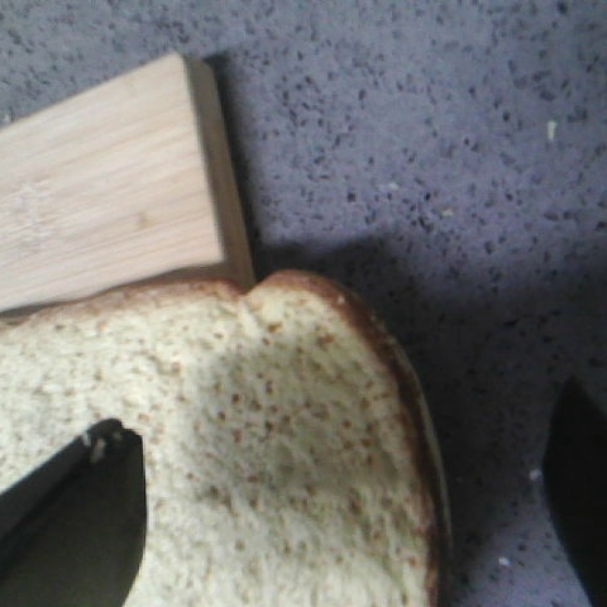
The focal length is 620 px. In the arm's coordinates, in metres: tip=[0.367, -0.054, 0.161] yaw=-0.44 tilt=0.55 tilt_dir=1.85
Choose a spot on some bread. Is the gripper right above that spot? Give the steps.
Bread: at (273, 401)
Where the gripper would land: (370, 444)
Offset right in the image ≈ -0.021 m
Offset up in the image ≈ 0.008 m
Image right, in the arm's axes = (cos(yaw), sin(yaw)) = (cos(-0.44), sin(-0.44)) = (0.905, -0.426)
Image up, in the arm's axes = (-sin(yaw), cos(yaw)) = (0.426, 0.905)
Move = offset right × image right + offset up × image up = -0.021 × (0.905, -0.426) + 0.008 × (0.426, 0.905) = (-0.016, 0.016) m
Goal = tip + move = (0.367, -0.054) + (-0.016, 0.016) = (0.351, -0.038) m
Length of the move = √((-0.016)² + 0.016²) = 0.023 m
Lined up (within 0.02 m)? 0.023 ≥ 0.02, so no
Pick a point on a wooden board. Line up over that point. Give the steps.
Wooden board: at (105, 190)
Where the gripper would land: (370, 444)
Offset right in the image ≈ -0.082 m
Offset up in the image ≈ 0.064 m
Image right, in the arm's axes = (cos(yaw), sin(yaw)) = (cos(-0.44), sin(-0.44)) = (0.905, -0.426)
Image up, in the arm's axes = (-sin(yaw), cos(yaw)) = (0.426, 0.905)
Move = offset right × image right + offset up × image up = -0.082 × (0.905, -0.426) + 0.064 × (0.426, 0.905) = (-0.047, 0.093) m
Goal = tip + move = (0.367, -0.054) + (-0.047, 0.093) = (0.320, 0.039) m
Length of the move = √((-0.047)² + 0.093²) = 0.104 m
Lined up to begin with (within 0.02 m)? 0.104 ≥ 0.02, so no
